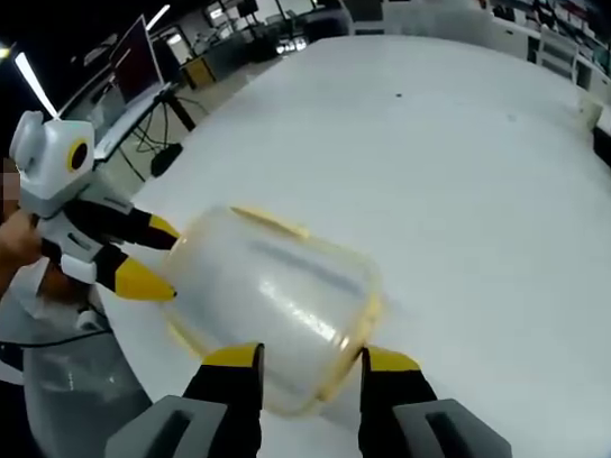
larger camera distance the spot at (389, 214) or the spot at (231, 152) = The spot at (231, 152)
depth reading for the spot at (432, 330) = 156 millimetres
the spot at (330, 61) depth (from camera) = 549 millimetres
line length the spot at (299, 182) to the spot at (432, 330) = 220 millimetres
the spot at (299, 182) depth estimate = 291 millimetres
far object the spot at (111, 335) vs the spot at (288, 79) = The spot at (288, 79)
